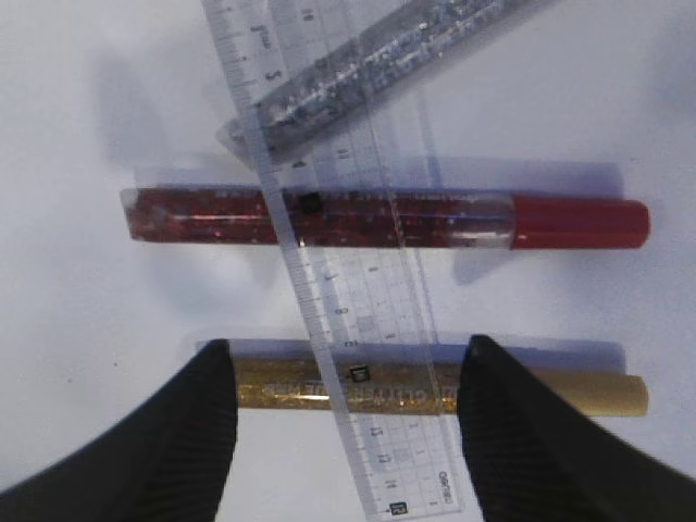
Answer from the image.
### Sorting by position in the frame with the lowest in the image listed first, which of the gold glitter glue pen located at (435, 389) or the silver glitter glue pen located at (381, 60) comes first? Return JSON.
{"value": "the gold glitter glue pen"}

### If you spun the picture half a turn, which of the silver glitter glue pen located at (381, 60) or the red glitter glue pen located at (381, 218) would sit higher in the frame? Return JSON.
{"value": "the red glitter glue pen"}

